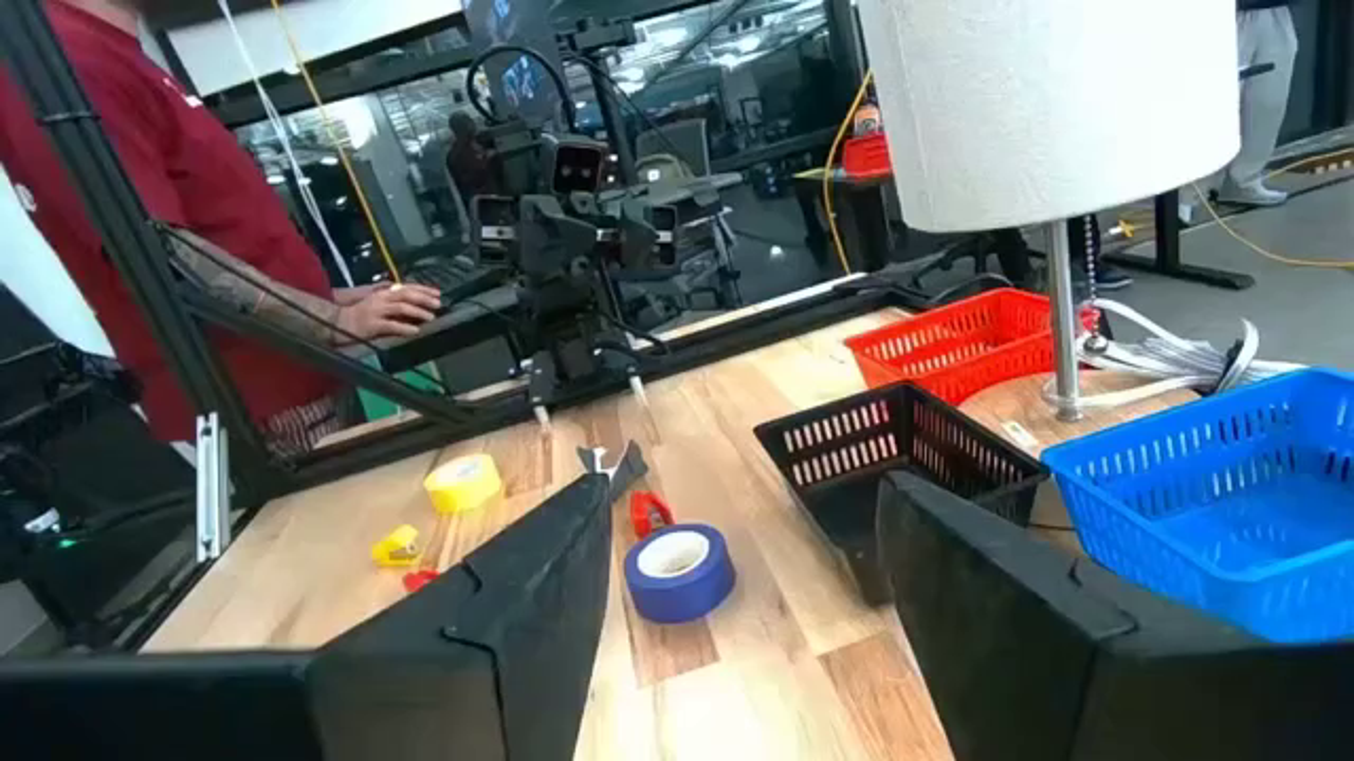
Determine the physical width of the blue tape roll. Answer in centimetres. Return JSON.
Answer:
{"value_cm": 5.7}
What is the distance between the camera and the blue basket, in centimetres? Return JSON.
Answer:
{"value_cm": 34.1}
